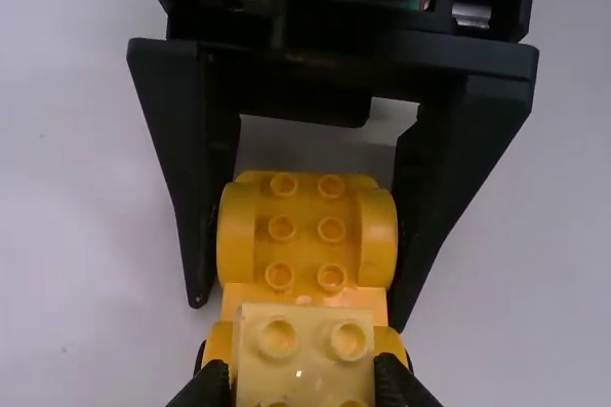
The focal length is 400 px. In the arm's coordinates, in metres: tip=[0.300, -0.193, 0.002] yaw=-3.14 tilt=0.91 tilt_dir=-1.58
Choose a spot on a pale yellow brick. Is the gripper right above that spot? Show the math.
Pale yellow brick: at (307, 388)
Where the gripper would land: (301, 379)
Offset right in the picture ≈ 0.001 m
Offset up in the picture ≈ -0.003 m
Picture right, in the arm's axes = (cos(yaw), sin(yaw)) = (cos(-3.14), sin(-3.14)) = (-1.000, -0.002)
Picture up, in the arm's axes = (-sin(yaw), cos(yaw)) = (0.002, -1.000)
Move = offset right × picture right + offset up × picture up = 0.001 × (-1.000, -0.002) + (-0.003) × (0.002, -1.000) = (-0.001, 0.003) m
New position = tip + move = (0.300, -0.193) + (-0.001, 0.003) = (0.299, -0.190) m
Distance to move = √((-0.001)² + 0.003²) = 0.003 m
Lined up (within 0.02 m)? 0.003 < 0.02, so yes
